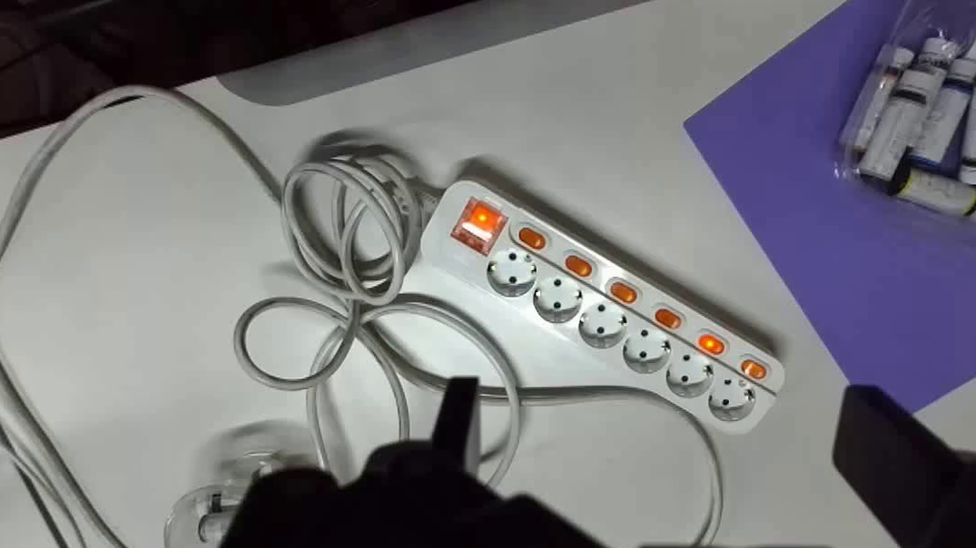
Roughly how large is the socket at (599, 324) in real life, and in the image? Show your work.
Physical size ≈ 3.9 cm
Edges: (578, 324), (626, 324)
Size in the image = 626 - 578 = 48 px
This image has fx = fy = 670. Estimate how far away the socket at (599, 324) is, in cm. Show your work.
Distance from the camera = focal length × physical size / size in the image = 670 × 3.9 / 48 = 54.4 cm
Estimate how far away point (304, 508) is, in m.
0.102
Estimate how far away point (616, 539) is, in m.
0.642
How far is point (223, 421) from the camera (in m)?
0.605
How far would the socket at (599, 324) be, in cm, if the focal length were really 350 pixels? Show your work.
Distance from the camera = focal length × physical size / size in the image = 350 × 3.9 / 48 = 28.4 cm
